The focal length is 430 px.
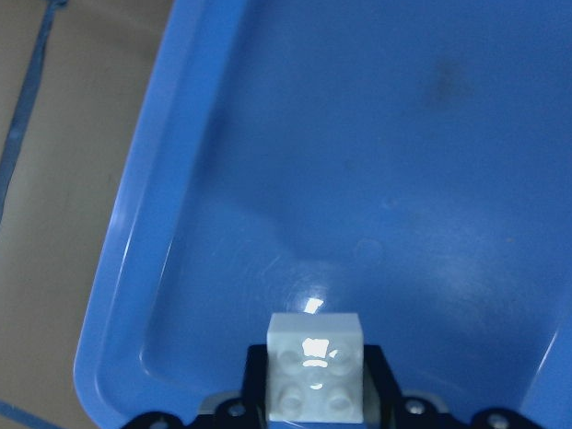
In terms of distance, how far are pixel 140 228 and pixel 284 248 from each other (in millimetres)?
76

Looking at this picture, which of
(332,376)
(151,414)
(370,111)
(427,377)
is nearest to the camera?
(151,414)

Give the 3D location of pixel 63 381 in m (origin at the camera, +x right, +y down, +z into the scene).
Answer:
(-0.137, 0.103, 0.263)

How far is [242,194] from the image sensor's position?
23.0 centimetres

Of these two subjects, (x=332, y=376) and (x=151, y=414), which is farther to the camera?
(x=332, y=376)

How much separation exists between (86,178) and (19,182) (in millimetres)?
40

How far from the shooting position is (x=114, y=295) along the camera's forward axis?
214 millimetres

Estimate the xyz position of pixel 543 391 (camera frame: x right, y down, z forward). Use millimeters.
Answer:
(141, 97, 233)

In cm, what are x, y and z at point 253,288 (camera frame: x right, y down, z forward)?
(-1.8, 4.2, 23.9)

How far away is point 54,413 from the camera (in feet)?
0.876

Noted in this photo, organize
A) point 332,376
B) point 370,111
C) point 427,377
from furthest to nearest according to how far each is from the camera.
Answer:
point 427,377 > point 370,111 > point 332,376

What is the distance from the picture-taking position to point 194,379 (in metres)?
0.252

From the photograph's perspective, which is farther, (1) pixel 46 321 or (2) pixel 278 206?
(1) pixel 46 321

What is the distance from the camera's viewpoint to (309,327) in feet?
0.489

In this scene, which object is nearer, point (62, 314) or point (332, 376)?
point (332, 376)

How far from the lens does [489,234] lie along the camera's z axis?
221 millimetres

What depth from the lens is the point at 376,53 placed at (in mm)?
211

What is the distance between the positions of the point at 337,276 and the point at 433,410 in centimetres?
12.2

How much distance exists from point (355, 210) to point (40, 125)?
179mm

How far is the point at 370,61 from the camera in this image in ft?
0.696

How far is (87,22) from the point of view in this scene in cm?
22.4

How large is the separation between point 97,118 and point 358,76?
5.58 inches

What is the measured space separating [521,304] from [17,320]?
0.291 m
